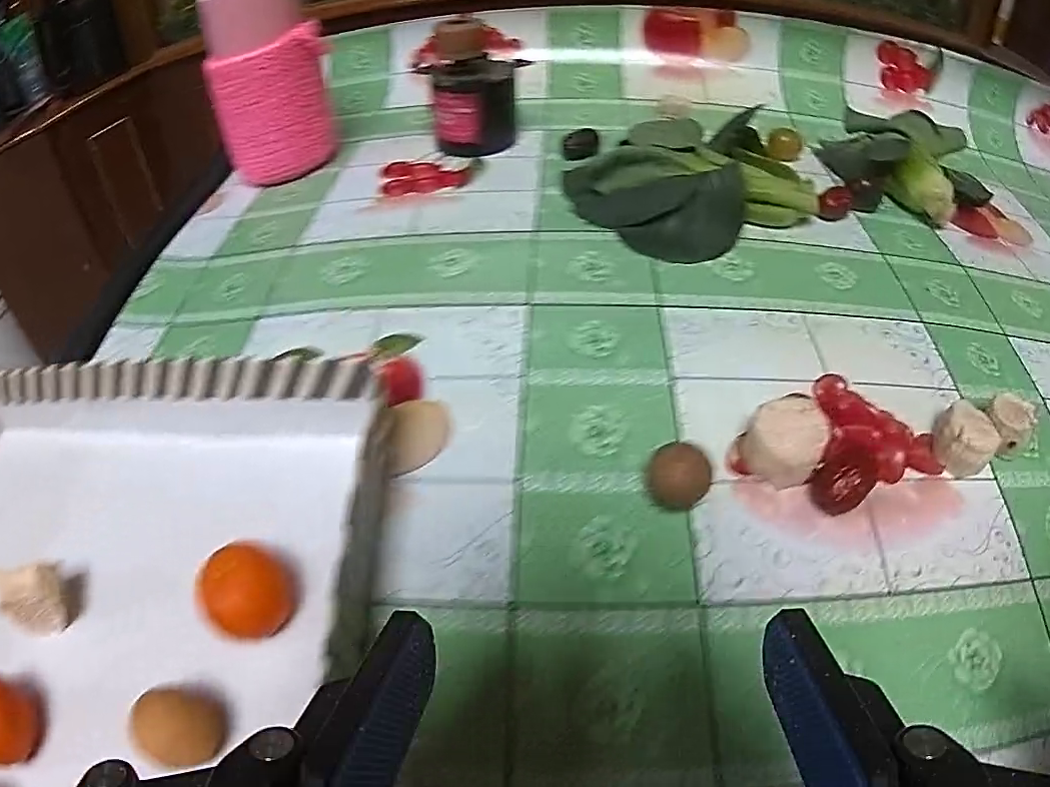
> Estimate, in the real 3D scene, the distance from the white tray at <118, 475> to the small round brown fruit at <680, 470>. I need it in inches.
8.7
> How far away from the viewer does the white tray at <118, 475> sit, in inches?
7.6
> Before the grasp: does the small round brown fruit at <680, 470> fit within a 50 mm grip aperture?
yes
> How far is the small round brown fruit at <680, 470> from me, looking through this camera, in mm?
196
